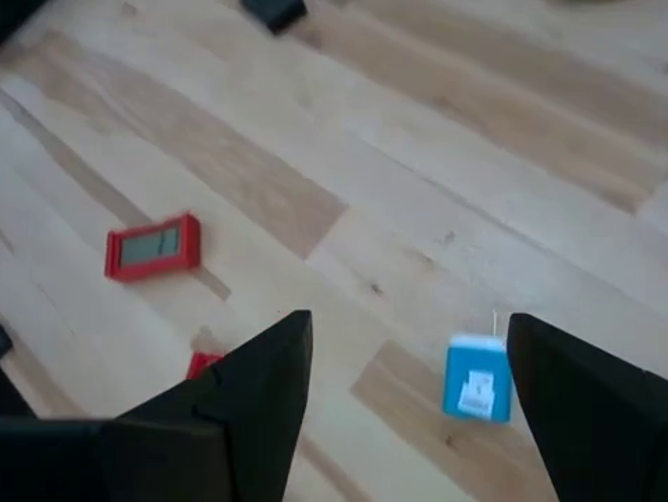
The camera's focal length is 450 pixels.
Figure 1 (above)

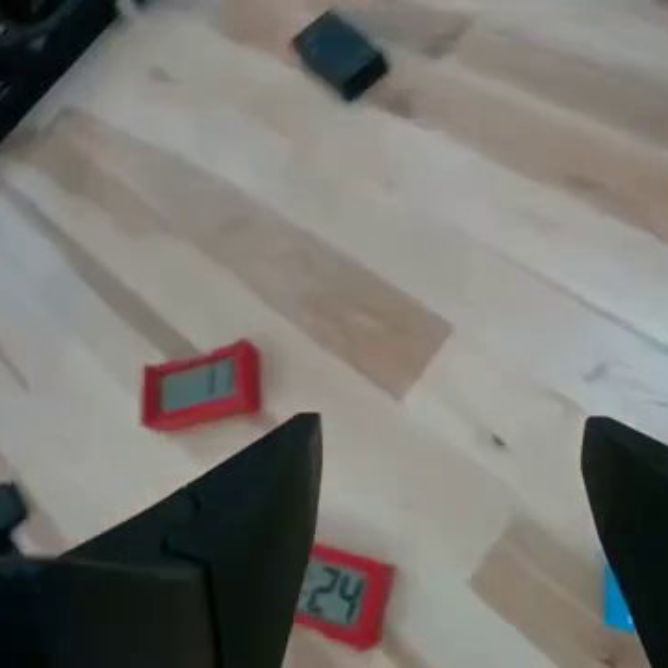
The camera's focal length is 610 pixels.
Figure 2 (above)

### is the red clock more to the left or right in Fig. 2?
left

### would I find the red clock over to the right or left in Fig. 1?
left

